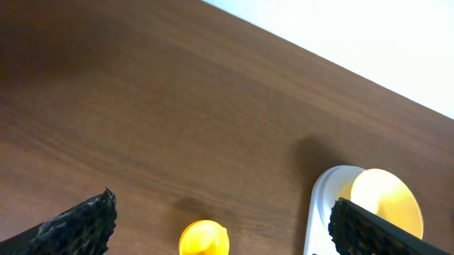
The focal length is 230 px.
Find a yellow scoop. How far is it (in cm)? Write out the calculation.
Location: (203, 239)
Opposite edges: (180, 237), (228, 237)
Size in pixels = 228 - 180 = 48 px
Physical size ≈ 6.2 cm
Depth = focal length × physical size / size in pixels = 230 × 6.2 / 48 = 29.7 cm
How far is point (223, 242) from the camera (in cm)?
30.6
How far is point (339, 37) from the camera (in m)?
0.490
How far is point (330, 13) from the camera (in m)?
0.452
